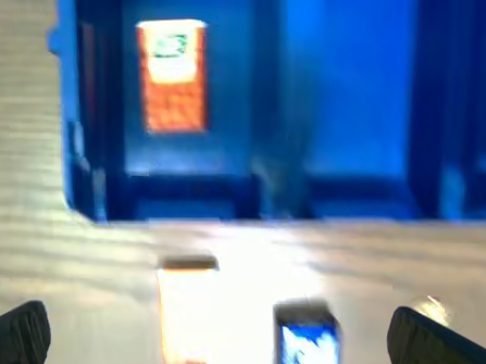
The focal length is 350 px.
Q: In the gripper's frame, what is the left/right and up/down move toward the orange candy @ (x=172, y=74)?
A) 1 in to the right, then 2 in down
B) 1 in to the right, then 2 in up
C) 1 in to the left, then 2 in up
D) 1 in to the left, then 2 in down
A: C
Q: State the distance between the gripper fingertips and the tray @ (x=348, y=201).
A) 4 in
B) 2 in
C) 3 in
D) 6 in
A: D
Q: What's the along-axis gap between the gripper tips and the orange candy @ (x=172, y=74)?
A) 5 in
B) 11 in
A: A
